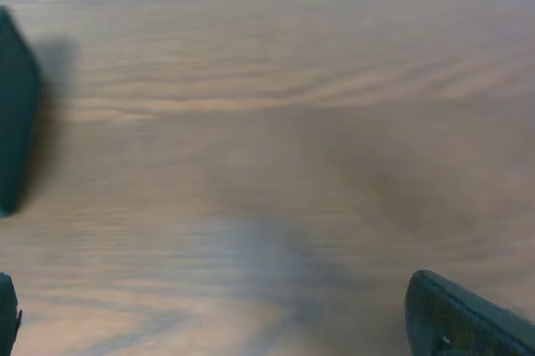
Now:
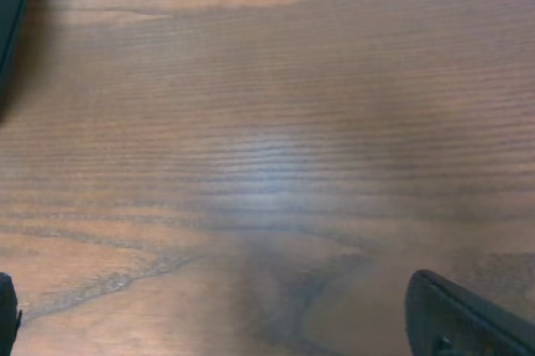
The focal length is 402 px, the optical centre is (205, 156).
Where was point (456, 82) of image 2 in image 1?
[373, 177]
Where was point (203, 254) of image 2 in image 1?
[188, 315]
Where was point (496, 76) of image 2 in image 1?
[401, 172]
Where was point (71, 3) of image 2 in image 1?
[73, 101]
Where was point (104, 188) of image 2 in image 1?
[110, 264]
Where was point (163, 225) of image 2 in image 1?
[157, 293]
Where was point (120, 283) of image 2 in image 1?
[125, 341]
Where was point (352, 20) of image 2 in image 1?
[299, 124]
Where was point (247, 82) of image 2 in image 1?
[219, 175]
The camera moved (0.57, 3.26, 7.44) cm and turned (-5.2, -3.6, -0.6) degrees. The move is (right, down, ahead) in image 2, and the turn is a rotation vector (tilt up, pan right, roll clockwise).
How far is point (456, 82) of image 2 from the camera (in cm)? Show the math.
Same point in image 1: (373, 177)
Lens distortion: small
Corrected for the turn = (373, 177) rotated by (5.2, 3.6, 0.6) degrees = (403, 142)
Shift in y = 142 − 82 = 60 px
Pixels from centre = 142 − 156 = -14 px
Depth = (focal length × move down − pixels from centre × move ahead) / shift = (402 × 3.26 − (-14) × 7.44) / 60 = (1310.52 − (-104.16)) / 60 = 1414.68 / 60 = 23.6 cm
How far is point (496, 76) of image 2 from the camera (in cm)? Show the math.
Same point in image 1: (401, 172)
Lens distortion: small
Corrected for the turn = (401, 172) rotated by (5.2, 3.6, 0.6) degrees = (433, 138)
Shift in x = 433 − 496 = -63 px
Pixels from centre = 433 − 205 = 228 px
Depth = (focal length × move right − pixels from centre × move ahead) / shift = (402 × 0.57 − 228 × 7.44) / (-63) = (229.14 − 1696.32) / (-63) = -1467.18 / (-63) = 23.3 cm
